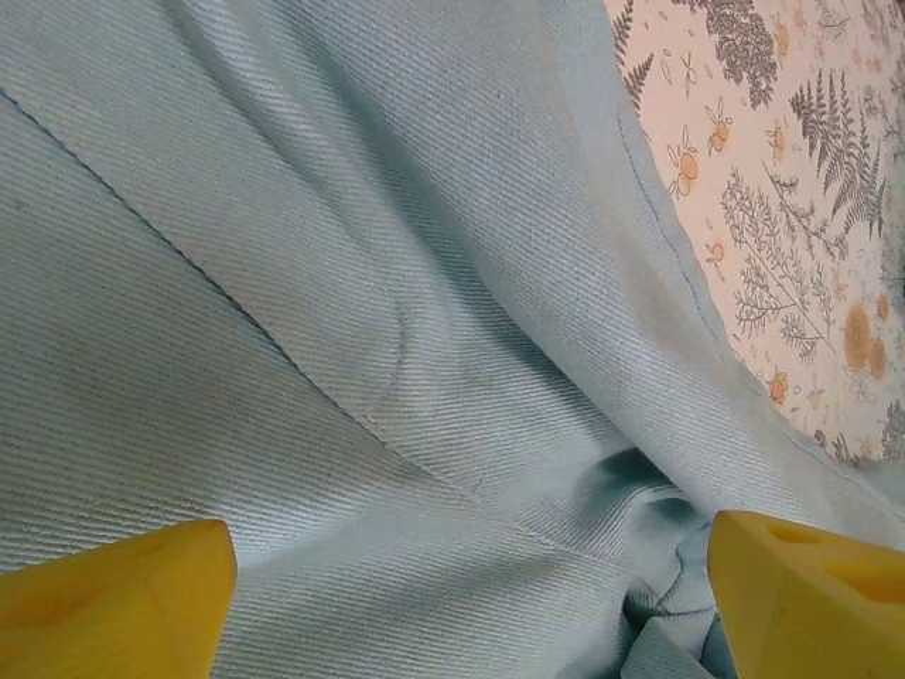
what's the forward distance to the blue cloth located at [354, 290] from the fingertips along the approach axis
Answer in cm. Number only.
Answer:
6.7
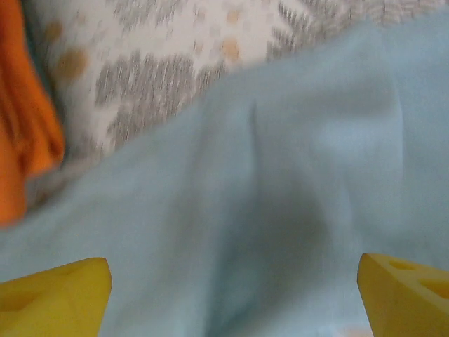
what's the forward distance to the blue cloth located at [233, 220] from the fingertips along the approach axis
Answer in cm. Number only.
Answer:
10.0
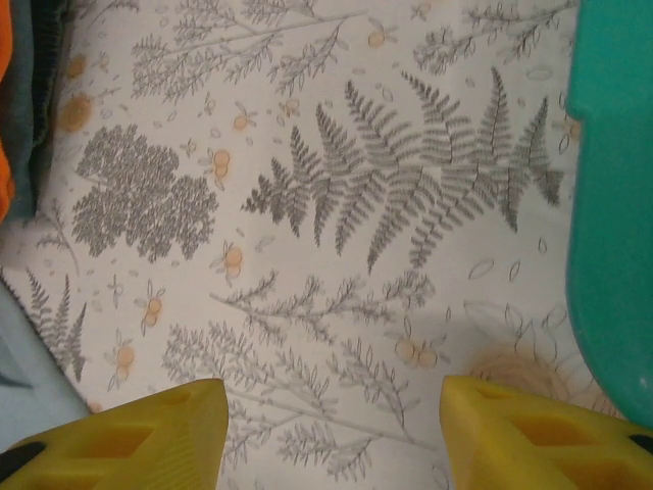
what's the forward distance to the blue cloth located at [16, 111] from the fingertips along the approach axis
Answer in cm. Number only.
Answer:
20.8
